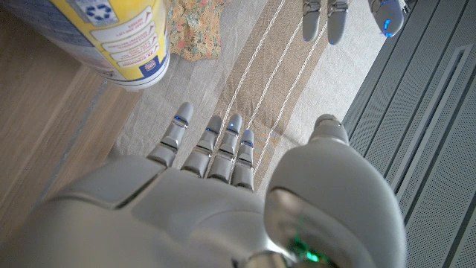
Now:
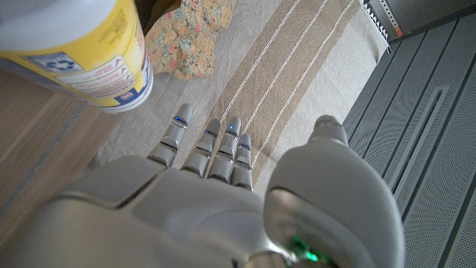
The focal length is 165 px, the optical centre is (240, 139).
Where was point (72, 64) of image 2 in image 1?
[109, 11]
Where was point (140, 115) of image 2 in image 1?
[152, 102]
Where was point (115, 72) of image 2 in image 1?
[144, 30]
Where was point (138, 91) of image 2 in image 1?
[160, 62]
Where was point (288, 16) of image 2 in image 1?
out of view
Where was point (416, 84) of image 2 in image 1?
[434, 47]
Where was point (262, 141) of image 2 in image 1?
[274, 119]
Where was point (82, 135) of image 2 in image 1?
[101, 123]
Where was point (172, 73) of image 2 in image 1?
[180, 53]
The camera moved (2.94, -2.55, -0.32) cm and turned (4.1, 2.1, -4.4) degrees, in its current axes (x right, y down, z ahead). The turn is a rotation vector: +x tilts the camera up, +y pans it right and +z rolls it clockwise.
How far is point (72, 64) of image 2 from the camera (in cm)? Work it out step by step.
Same point in image 1: (109, 11)
Lens distortion: small, but non-square pixels can throw off triangulation
Depth: about 10.5 cm
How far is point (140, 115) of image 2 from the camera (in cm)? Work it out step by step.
Same point in image 1: (152, 102)
Lens distortion: small
Without the rotation = (152, 102) rotated by (-4.1, -2.1, 4.4) degrees = (148, 107)
Shift in x = 148 - 140 = 8 px, too small to triangulate
Depth: about 59.3 cm
